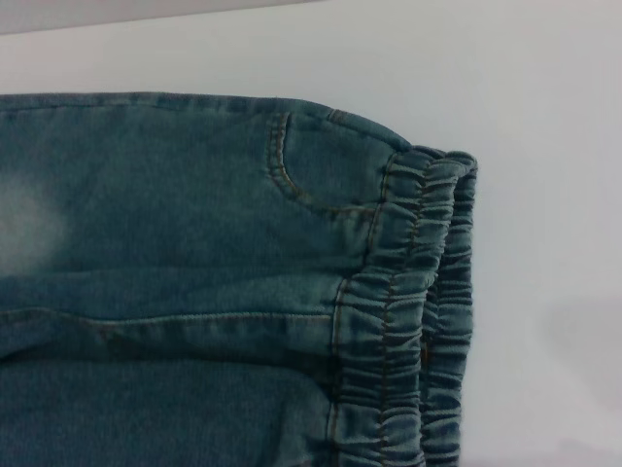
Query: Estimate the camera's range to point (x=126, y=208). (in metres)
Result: Looks like 0.387 metres.
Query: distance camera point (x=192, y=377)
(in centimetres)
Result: It's about 30.9 centimetres away.
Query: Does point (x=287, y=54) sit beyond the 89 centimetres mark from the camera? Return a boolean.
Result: False
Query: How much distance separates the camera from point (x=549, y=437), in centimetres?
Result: The depth is 28.4 centimetres.
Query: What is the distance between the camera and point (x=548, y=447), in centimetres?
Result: Point (x=548, y=447) sits about 28.2 centimetres away.
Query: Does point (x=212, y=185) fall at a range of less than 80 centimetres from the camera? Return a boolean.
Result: True
